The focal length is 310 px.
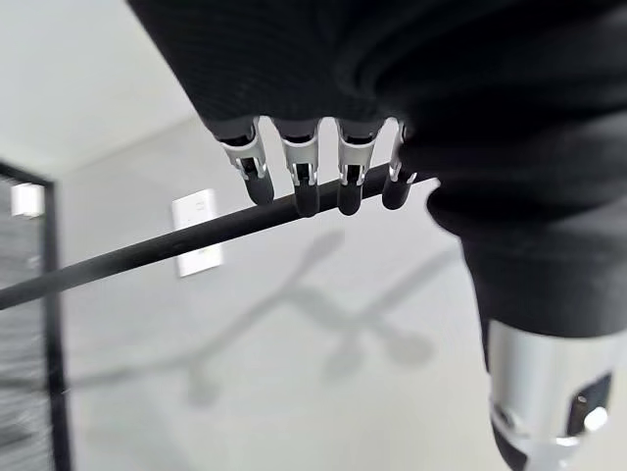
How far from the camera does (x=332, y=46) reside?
2.73 inches

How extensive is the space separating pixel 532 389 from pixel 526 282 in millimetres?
32

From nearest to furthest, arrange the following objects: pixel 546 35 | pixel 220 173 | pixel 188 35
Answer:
pixel 546 35 < pixel 188 35 < pixel 220 173

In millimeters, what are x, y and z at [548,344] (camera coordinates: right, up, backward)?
(57, -23, -78)

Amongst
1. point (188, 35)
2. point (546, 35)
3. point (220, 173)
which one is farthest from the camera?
point (220, 173)

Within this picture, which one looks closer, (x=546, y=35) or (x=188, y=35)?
(x=546, y=35)

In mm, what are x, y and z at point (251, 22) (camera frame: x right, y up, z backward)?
(-15, 51, -68)

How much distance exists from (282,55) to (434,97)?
37mm

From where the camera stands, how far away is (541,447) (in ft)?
0.283

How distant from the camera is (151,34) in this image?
0.256 feet

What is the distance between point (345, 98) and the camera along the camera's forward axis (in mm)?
84

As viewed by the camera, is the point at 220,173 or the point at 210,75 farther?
the point at 220,173

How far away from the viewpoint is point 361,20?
0.202 ft

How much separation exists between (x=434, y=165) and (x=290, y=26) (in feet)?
0.149

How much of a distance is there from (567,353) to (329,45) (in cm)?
9.3

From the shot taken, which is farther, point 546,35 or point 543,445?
point 543,445

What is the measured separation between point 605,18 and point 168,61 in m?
0.096

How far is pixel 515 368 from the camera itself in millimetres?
84

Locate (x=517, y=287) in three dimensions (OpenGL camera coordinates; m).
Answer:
(0.050, -0.009, -0.077)

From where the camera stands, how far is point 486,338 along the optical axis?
9.3cm

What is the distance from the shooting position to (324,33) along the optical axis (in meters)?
0.067

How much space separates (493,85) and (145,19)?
80 mm

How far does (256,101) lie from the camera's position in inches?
3.50
